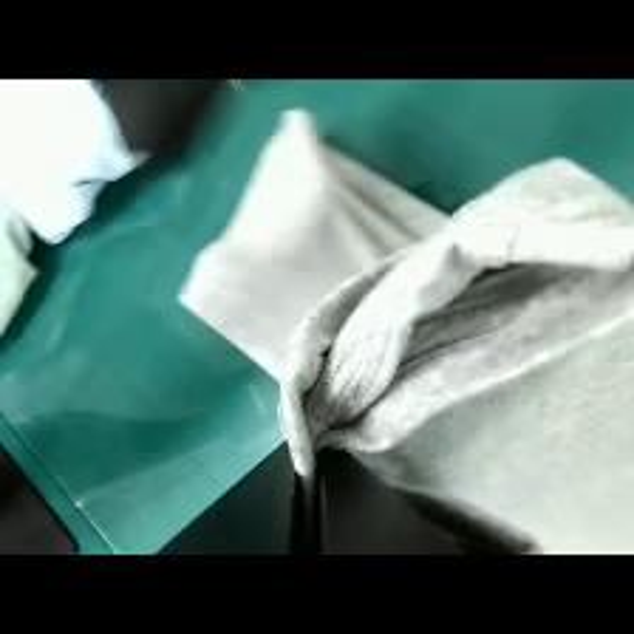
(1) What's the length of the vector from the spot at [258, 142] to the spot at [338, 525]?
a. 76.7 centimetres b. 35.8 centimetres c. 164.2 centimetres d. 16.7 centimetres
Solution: b
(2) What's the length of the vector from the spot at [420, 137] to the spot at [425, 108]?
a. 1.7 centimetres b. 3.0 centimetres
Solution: a
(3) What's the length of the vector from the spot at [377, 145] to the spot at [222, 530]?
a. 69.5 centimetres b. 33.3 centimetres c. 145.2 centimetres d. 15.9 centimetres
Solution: b
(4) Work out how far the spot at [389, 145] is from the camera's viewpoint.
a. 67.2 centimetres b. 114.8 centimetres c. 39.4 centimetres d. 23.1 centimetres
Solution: c
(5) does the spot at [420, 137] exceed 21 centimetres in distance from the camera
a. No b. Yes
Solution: b
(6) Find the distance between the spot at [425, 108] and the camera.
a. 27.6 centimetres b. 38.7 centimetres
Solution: b
